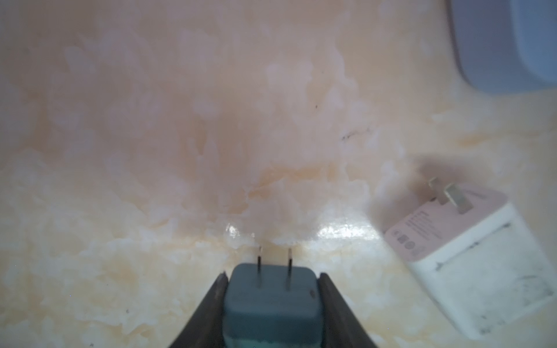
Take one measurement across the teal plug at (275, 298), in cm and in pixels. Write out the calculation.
Real size ≈ 3.8 cm
Edge pixels: (224, 298), (320, 298)
Size in the image = 320 - 224 = 96 px
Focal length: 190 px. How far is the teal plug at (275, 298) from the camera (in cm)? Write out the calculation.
Distance = focal length × real size / size in the image = 190 × 3.8 / 96 = 7.5 cm
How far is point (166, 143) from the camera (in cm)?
12.4
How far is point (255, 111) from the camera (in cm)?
11.7
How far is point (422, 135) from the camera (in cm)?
11.3
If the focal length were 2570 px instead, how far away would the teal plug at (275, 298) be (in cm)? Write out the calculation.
Distance = focal length × real size / size in the image = 2570 × 3.8 / 96 = 101.7 cm
